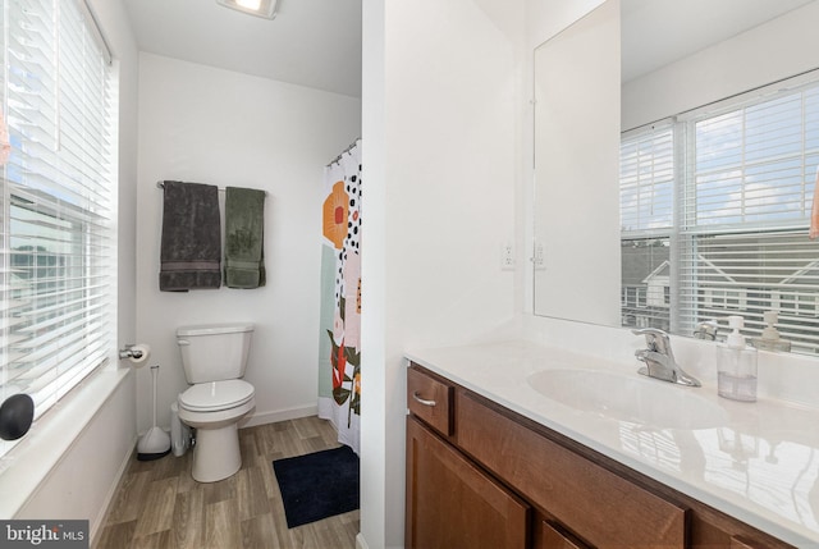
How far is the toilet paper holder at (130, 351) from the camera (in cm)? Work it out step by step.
Endpoints: (119, 354), (146, 352)
Real size ≈ 13.9 cm
Size in pixels = √((146 - 119)² + (354 - 352)²) = 27 px
Focal length ≈ 380 px
Depth = focal length · real size / size in pixels = 380 · 13.9 / 27 = 195.6 cm
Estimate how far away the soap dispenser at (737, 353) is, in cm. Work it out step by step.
Endpoints: (737, 315), (737, 401)
Real size ≈ 19.3 cm
Size in pixels = 401 - 315 = 86 px
Depth = focal length · real size / size in pixels = 380 · 19.3 / 86 = 85.3 cm
